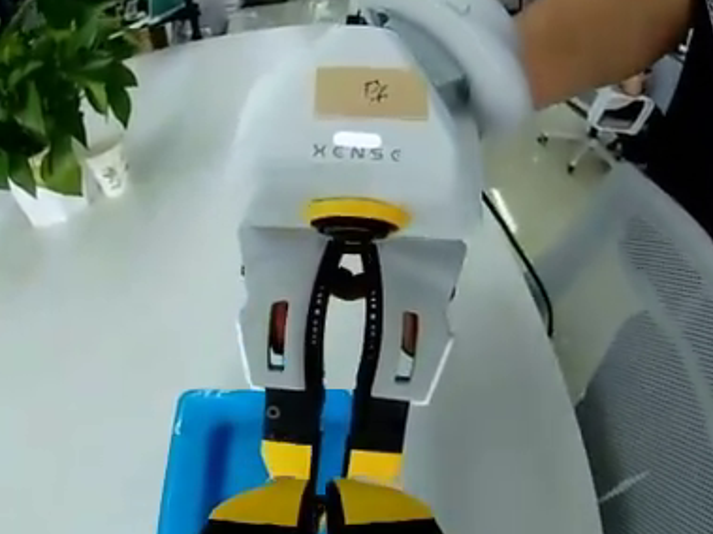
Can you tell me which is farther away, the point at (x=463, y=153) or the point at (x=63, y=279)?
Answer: The point at (x=63, y=279).
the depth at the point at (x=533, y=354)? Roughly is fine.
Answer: 0.33 m.
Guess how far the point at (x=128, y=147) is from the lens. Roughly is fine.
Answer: 0.64 m.
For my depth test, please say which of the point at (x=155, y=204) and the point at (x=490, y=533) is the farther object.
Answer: The point at (x=155, y=204).
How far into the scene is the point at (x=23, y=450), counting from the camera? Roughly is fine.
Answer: 0.24 m.
